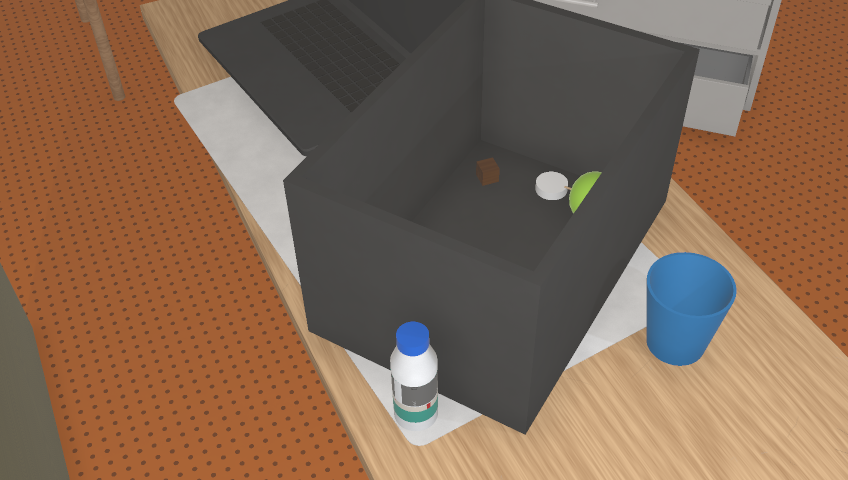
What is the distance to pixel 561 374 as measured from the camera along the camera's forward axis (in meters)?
0.99

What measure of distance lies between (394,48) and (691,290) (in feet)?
1.94

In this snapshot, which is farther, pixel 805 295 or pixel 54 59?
pixel 54 59

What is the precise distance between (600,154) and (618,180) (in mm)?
268

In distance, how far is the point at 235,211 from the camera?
2.05m

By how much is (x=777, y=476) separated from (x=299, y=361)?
1035 millimetres

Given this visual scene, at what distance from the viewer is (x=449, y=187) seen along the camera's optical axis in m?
1.19

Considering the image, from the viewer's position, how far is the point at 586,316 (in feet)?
3.26

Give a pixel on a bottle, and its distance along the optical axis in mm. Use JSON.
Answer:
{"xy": [414, 378], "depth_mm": 883}

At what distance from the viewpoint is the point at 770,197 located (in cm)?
205.2

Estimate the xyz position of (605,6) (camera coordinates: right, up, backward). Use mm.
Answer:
(411, 529, -2179)

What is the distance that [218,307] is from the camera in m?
1.87

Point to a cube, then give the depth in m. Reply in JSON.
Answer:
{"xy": [487, 171], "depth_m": 1.171}

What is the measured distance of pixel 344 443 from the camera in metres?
1.65

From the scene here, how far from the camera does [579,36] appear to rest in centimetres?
106.1

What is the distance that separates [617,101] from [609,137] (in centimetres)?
5.4

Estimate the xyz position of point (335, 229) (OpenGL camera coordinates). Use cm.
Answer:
(-8.1, 1.0, -88.4)

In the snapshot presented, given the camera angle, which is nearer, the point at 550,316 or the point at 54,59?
the point at 550,316

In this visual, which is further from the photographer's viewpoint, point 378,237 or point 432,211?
point 432,211
